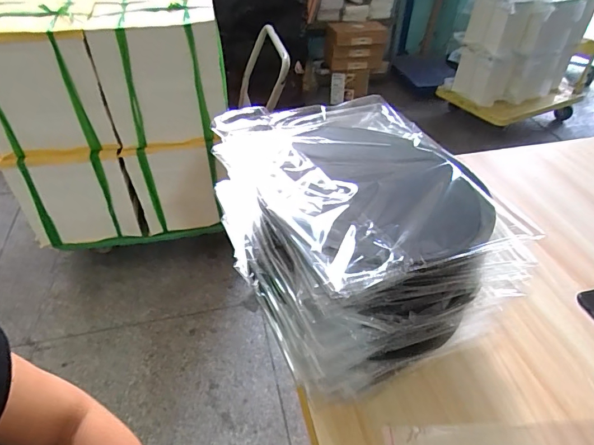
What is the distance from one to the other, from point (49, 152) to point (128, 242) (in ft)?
1.418

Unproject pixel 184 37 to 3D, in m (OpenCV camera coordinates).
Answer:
(-0.334, -0.549, 1.223)

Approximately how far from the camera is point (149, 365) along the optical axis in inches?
56.00

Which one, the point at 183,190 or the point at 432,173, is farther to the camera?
the point at 183,190

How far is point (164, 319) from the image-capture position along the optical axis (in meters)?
1.531

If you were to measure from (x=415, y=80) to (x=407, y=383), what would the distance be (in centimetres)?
257.6

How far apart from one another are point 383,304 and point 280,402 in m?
1.052

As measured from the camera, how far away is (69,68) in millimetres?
1204

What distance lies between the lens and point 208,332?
59.44 inches

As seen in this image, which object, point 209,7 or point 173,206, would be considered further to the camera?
point 173,206

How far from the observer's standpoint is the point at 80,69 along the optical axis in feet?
3.979

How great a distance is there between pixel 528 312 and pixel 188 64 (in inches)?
44.88

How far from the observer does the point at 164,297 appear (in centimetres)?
160.1

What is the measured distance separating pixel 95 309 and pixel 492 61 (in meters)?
2.271

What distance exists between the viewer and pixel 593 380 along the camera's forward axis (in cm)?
53.2

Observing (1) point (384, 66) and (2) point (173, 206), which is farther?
(1) point (384, 66)

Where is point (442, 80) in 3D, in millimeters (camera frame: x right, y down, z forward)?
(933, -917, 2637)

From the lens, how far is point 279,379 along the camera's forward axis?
1.374 m

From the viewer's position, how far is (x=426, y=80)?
2711 mm

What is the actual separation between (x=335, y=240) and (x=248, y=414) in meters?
1.106

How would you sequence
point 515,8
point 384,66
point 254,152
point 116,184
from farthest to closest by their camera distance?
point 384,66 > point 515,8 > point 116,184 > point 254,152

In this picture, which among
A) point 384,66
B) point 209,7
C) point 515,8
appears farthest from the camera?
point 384,66

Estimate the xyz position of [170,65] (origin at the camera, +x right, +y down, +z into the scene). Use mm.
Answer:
(-388, -483, 1264)
